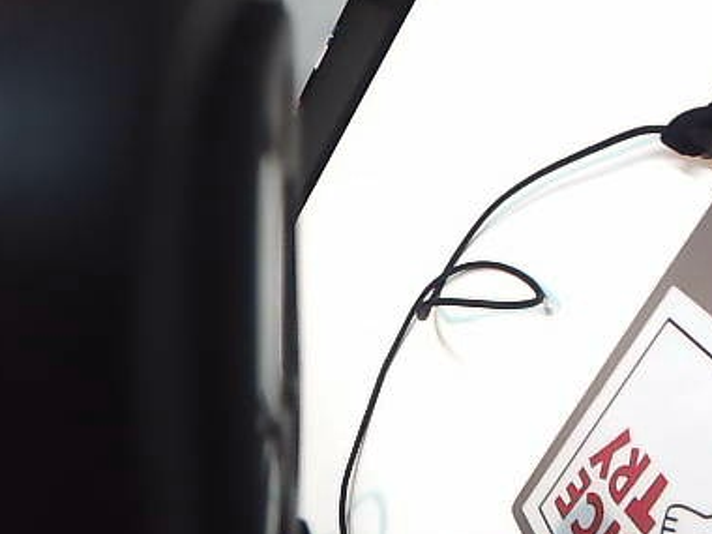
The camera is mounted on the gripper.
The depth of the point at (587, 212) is three hundred sixty-nine millimetres.
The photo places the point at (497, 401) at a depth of three hundred seventy-four millimetres.
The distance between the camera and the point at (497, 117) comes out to four hundred ninety-three millimetres.
